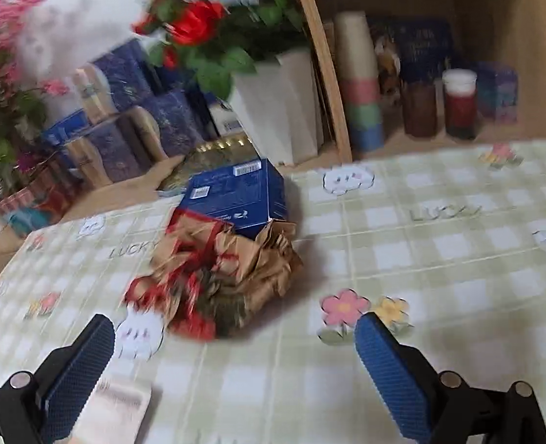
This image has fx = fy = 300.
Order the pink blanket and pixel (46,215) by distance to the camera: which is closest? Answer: not in this picture
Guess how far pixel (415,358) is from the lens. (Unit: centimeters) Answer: 8.0 centimetres
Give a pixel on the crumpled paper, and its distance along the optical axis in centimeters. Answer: (226,273), 23.5 centimetres
